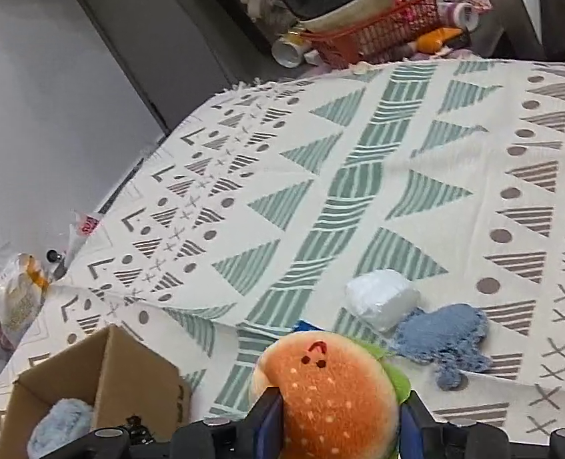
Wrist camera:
1. What's the distance to the surface at (509, 9) from the camera position in inches? Number only.
24.6
2. What's the distance to the surface at (361, 284) from the camera position in inches? Number only.
14.0
3. What's the distance to the surface at (345, 143) from the camera position in inches? Number only.
21.6
4. What's the distance to the surface at (283, 149) from the camera position in inches? Number only.
23.6
5. What's the distance to the surface at (508, 365) from the camera position in inches? Number only.
11.3
